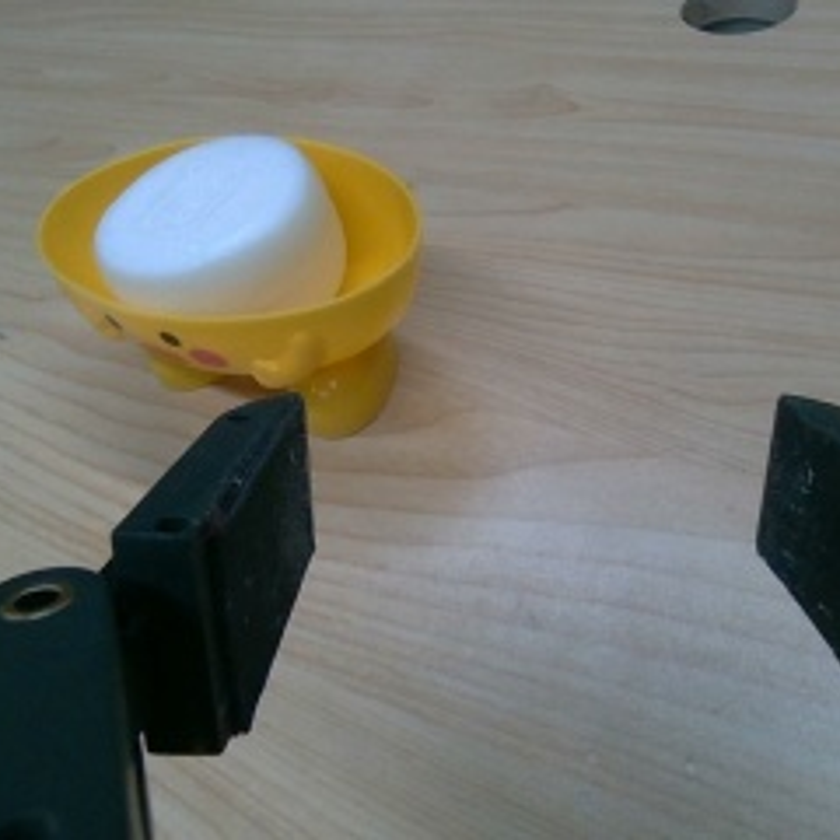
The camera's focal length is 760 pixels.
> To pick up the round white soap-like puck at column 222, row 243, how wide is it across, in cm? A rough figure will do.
Best guess: 6 cm.
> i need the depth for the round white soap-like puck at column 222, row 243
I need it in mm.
Roughly 191 mm.
